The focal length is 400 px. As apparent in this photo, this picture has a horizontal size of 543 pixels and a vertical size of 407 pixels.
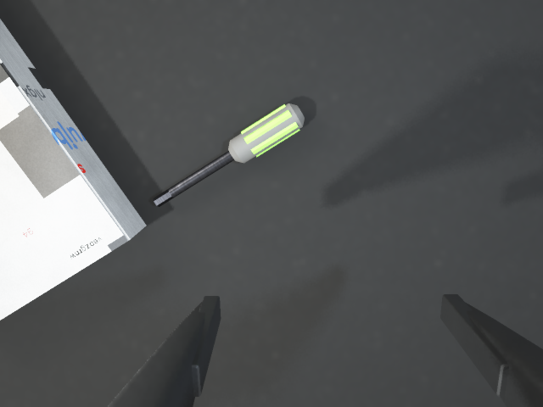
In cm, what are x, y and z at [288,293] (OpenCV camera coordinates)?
(0.9, 5.1, 22.8)

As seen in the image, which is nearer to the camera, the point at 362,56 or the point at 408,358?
the point at 362,56

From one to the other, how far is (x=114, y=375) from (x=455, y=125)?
0.238 meters

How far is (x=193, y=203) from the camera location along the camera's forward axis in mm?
217

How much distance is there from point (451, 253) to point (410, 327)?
0.049m

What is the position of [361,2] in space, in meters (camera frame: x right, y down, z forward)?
(0.043, -0.097, 0.195)

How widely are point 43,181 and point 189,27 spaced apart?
4.00 inches

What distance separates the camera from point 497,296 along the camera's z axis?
0.227 metres

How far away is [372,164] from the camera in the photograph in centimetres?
21.2

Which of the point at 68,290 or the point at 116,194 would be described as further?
the point at 68,290

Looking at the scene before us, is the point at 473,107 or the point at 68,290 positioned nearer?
the point at 473,107

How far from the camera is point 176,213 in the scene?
0.717 ft

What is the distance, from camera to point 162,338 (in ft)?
0.771

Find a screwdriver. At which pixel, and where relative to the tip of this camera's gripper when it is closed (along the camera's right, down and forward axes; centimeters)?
(244, 147), offset (-3.5, -6.6, 4.7)

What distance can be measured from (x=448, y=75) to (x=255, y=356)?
186 millimetres

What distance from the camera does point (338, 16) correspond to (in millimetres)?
197

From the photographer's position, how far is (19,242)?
0.195 m

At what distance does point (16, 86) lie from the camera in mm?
180
